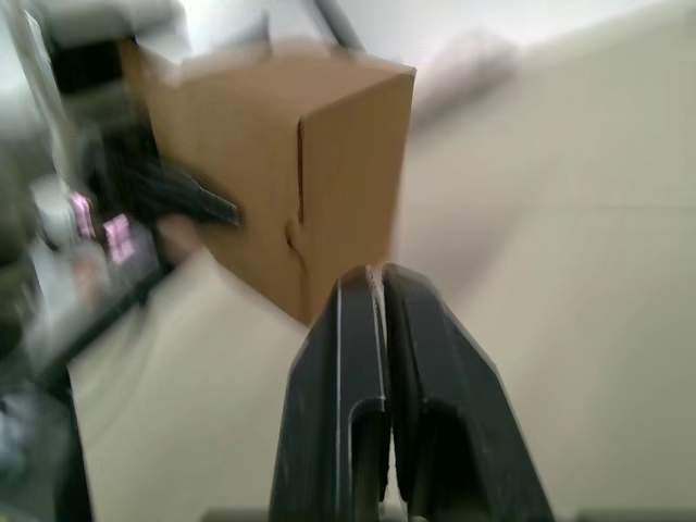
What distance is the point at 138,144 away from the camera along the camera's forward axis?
203 mm

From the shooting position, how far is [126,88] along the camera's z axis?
0.194m

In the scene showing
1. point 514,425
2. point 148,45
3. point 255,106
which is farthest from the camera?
point 148,45

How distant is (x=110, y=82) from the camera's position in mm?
191

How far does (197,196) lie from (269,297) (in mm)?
56

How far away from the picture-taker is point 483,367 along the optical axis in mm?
67

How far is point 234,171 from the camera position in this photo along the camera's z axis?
0.167 meters

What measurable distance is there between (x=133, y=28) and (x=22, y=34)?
0.137 feet

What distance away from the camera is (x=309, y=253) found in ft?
0.540

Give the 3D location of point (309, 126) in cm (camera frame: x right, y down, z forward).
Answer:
(-1.3, -4.2, 13.6)

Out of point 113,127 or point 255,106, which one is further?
point 113,127

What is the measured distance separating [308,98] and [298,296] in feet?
0.261

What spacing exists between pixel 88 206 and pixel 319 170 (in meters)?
0.134

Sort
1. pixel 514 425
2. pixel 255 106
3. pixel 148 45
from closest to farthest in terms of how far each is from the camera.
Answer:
pixel 514 425 < pixel 255 106 < pixel 148 45

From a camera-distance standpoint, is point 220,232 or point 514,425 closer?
point 514,425

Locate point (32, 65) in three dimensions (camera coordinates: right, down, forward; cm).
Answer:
(-13.4, -8.2, 17.8)

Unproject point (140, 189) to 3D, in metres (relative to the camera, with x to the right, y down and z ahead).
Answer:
(-0.098, -0.032, 0.199)

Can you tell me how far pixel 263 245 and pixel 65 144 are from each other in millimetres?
112

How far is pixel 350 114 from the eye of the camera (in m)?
0.149

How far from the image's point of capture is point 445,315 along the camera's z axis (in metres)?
0.074

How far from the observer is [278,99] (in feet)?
0.464

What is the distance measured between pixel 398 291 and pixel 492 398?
0.024m

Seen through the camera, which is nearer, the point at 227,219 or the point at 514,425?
the point at 514,425
